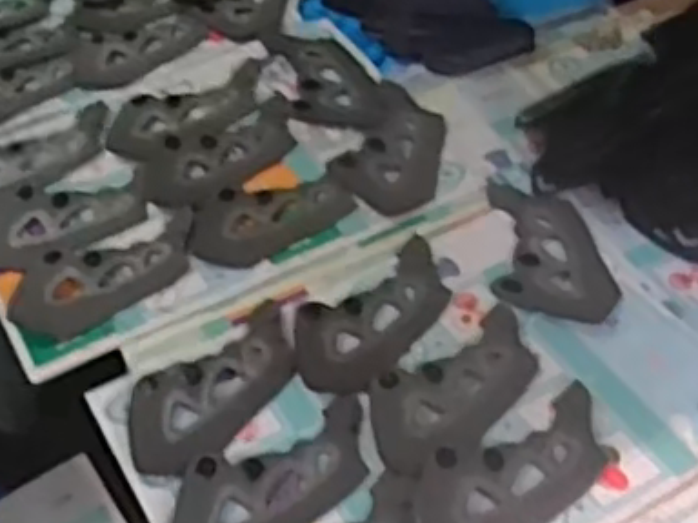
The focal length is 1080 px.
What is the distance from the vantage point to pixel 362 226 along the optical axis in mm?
1218

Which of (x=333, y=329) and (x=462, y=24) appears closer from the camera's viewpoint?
(x=333, y=329)

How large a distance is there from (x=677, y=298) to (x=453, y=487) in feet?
1.137

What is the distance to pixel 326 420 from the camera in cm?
102.1

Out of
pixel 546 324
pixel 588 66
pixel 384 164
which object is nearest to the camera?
pixel 546 324

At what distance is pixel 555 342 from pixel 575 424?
4.00 inches

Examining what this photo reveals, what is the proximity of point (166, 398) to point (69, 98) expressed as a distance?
0.552m

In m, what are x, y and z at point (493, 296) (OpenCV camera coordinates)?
(0.151, 0.037, 1.124)

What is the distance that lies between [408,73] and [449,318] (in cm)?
44.3

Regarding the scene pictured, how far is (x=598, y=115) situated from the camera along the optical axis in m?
1.245

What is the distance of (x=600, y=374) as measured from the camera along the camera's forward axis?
103.3cm

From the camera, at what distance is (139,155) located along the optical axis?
133.8 cm

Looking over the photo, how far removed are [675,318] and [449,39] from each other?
51.1 cm

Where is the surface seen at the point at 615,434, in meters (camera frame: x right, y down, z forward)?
(0.247, 0.161, 0.984)

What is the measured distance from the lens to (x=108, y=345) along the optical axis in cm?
111.8

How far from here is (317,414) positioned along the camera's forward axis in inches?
40.40

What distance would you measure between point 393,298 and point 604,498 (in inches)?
12.49

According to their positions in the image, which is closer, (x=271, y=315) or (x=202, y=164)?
(x=271, y=315)

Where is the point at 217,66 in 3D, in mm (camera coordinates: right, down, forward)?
(-175, -261, 1471)

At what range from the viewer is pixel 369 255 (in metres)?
1.184

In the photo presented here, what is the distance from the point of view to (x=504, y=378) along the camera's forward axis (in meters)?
1.039

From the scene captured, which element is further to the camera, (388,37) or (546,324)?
(388,37)

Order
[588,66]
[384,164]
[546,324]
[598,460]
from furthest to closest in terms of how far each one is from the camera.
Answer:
1. [588,66]
2. [384,164]
3. [546,324]
4. [598,460]
